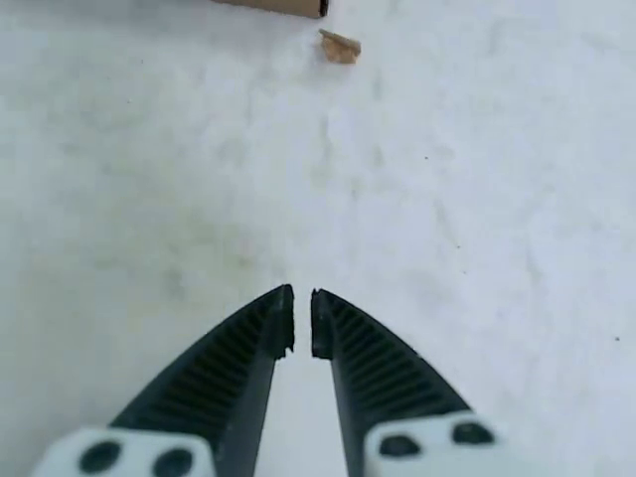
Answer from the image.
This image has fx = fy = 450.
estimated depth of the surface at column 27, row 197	194 mm
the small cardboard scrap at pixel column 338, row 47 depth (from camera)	205 mm
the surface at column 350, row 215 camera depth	196 mm
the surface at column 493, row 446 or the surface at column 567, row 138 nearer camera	the surface at column 493, row 446
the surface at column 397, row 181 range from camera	198 mm
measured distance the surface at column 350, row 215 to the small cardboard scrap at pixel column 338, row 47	78 mm
